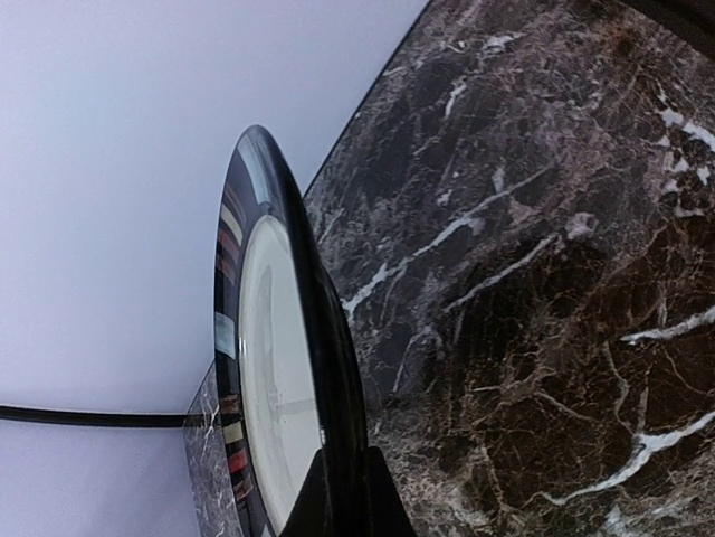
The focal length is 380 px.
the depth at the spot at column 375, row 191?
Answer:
About 29.1 cm
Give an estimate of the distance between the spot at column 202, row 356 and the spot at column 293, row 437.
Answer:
About 58.0 cm
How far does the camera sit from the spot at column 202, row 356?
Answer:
About 69.1 cm
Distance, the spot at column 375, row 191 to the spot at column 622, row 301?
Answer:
About 19.8 cm
